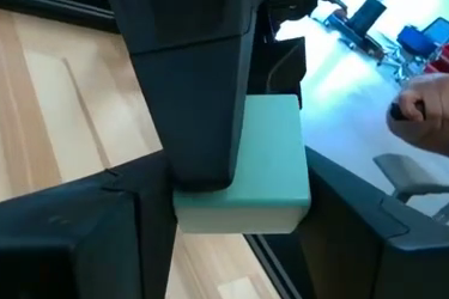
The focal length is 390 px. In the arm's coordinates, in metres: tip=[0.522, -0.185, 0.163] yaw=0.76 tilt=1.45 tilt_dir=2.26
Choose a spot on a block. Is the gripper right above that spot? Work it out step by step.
Block: pixel (255, 168)
Where the gripper would land: (232, 167)
Offset right in the picture ~ -0.001 m
Offset up in the picture ~ -0.014 m
Picture right, in the arm's axes = (cos(yaw), sin(yaw)) = (cos(0.76), sin(0.76)) = (0.725, 0.689)
Picture up, in the arm's axes = (-sin(yaw), cos(yaw)) = (-0.689, 0.725)
Move = offset right * picture right + offset up * picture up = -0.001 * (0.725, 0.689) + (-0.014) * (-0.689, 0.725) = (0.009, -0.011) m
Target = tip + move = (0.522, -0.185) + (0.009, -0.011) = (0.531, -0.196) m
Distance to move = sqrt(0.009**2 + (-0.011)**2) = 0.014 m
Lined up (within 0.02 m)? 0.014 < 0.02, so yes
